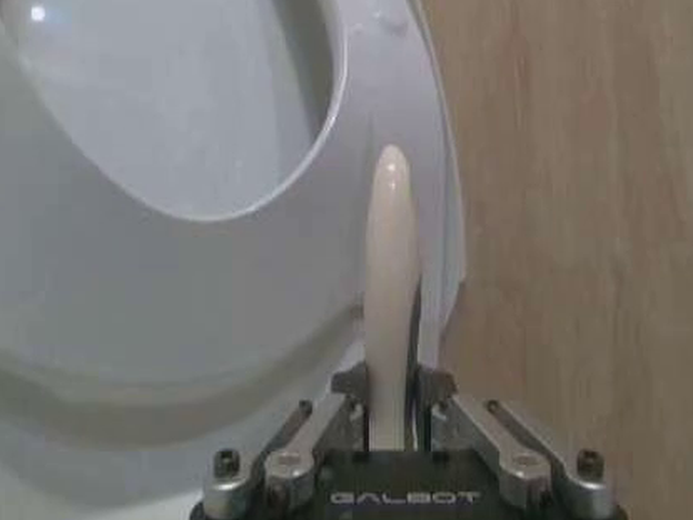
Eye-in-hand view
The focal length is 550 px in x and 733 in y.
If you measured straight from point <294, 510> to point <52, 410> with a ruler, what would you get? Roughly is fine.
7 inches

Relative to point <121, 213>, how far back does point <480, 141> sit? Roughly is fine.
21 inches

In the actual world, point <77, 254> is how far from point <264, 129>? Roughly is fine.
7 inches

